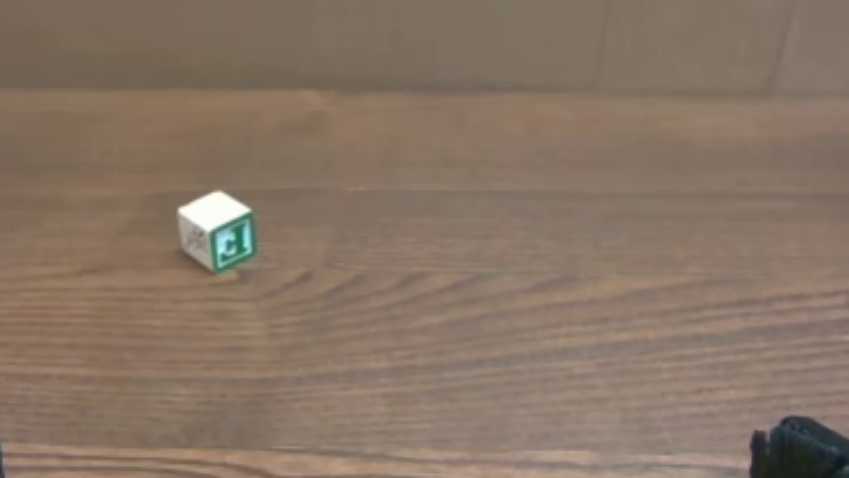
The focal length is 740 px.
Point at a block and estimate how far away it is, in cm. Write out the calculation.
Pixel: (218, 229)
Edge pixels: (184, 248), (251, 214)
Size in the image = sqrt((251 - 184)^2 + (248 - 214)^2) = 75 px
Physical size: about 4.1 cm
Depth = focal length * physical size / size in the image = 740 * 4.1 / 75 = 40.5 cm
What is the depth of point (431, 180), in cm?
48.2
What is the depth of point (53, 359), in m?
0.340
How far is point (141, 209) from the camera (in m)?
0.452
